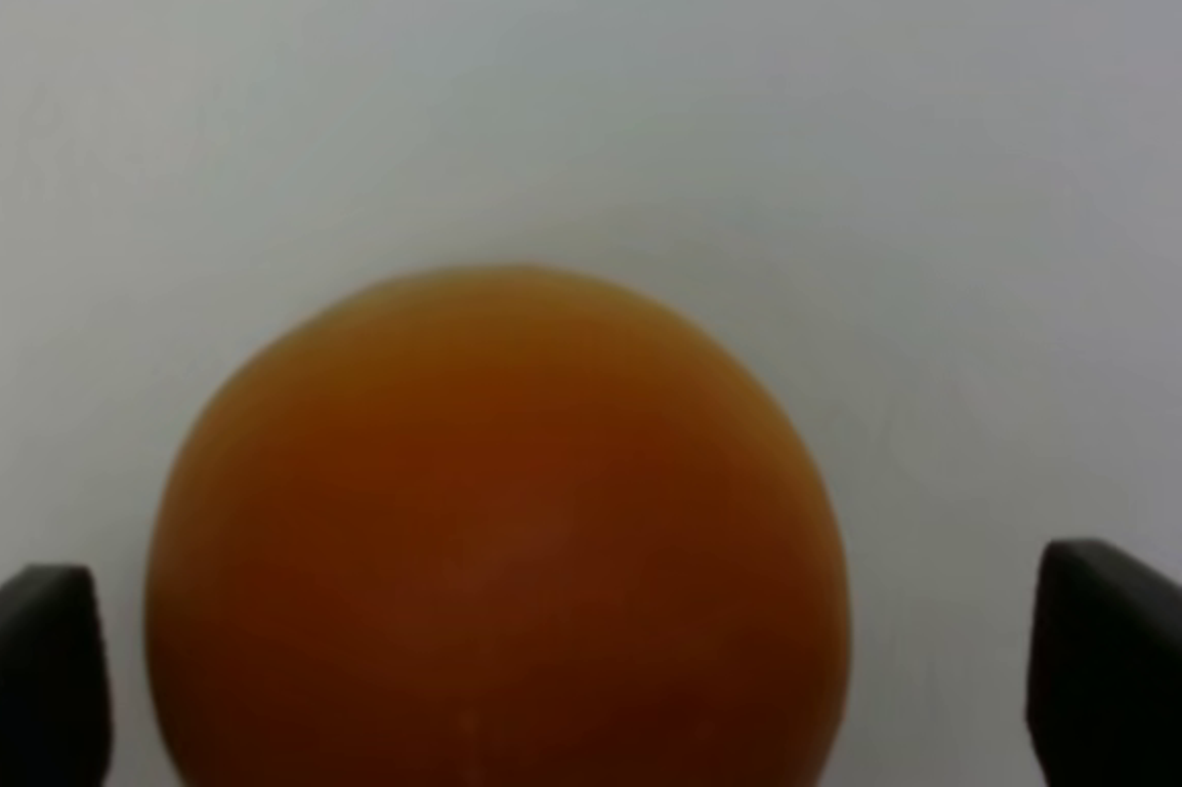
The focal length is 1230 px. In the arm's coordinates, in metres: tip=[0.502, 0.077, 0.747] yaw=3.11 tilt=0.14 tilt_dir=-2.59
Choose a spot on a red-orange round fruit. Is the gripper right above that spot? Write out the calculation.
Red-orange round fruit: pixel (496, 521)
Going straight down, the gripper lands at: (573, 622)
Error right in the picture: about -0.007 m
Error up in the picture: about 0.015 m
Picture right, in the arm's axes = (cos(yaw), sin(yaw)) = (cos(3.11), sin(3.11)) = (-1.000, 0.032)
Picture up, in the arm's axes = (-sin(yaw), cos(yaw)) = (-0.032, -1.000)
Move = error right * picture right + error up * picture up = -0.007 * (-1.000, 0.032) + 0.015 * (-0.032, -1.000) = (0.007, -0.015) m
Goal = tip + move = (0.502, 0.077) + (0.007, -0.015) = (0.509, 0.062) m
Distance to move = sqrt(0.007^2 + (-0.015)^2) = 0.017 m
Lined up (within 0.02 m)? 0.017 < 0.02, so yes
